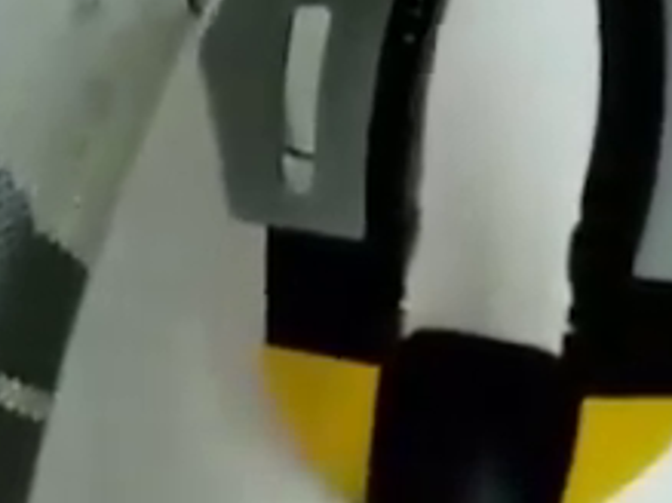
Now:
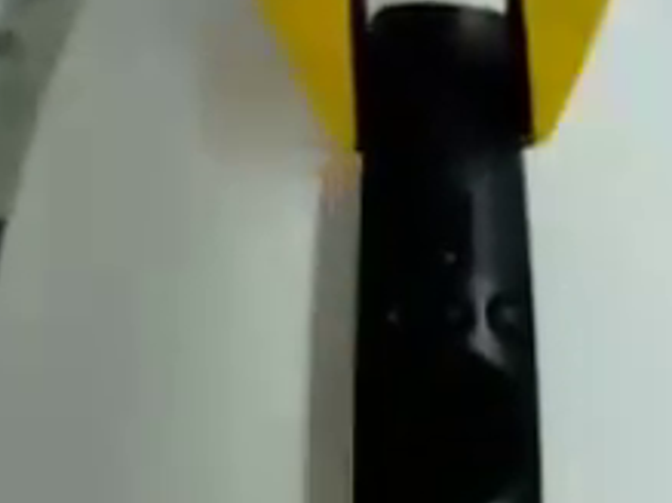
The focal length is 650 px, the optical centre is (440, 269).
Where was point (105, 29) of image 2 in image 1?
[152, 232]
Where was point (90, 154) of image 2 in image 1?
[126, 416]
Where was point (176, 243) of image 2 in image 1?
out of view
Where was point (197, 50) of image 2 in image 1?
[262, 302]
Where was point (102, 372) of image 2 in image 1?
out of view
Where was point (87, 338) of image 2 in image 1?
out of view
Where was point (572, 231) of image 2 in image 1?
out of view
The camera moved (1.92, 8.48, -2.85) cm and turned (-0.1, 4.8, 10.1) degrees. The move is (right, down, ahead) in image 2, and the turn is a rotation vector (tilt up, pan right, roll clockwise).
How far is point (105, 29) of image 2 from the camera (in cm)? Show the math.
In image 1: (152, 232)
Lens distortion: too large to triangulate
Depth by eye ≈ 18.5 cm
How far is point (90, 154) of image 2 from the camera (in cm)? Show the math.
In image 1: (126, 416)
Lens distortion: too large to triangulate
Depth by eye ≈ 16.8 cm
